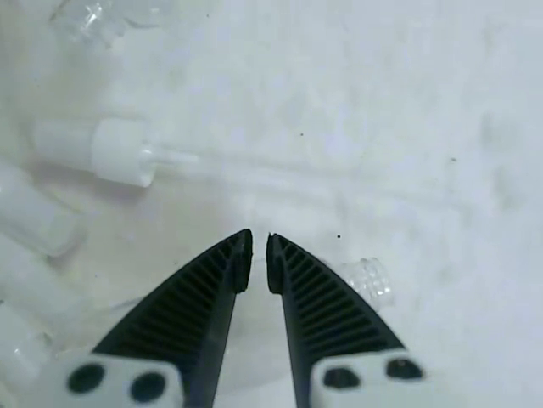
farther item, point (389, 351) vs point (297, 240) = point (297, 240)
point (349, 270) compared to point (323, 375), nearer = point (323, 375)
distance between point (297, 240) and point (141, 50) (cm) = 10
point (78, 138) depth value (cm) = 15
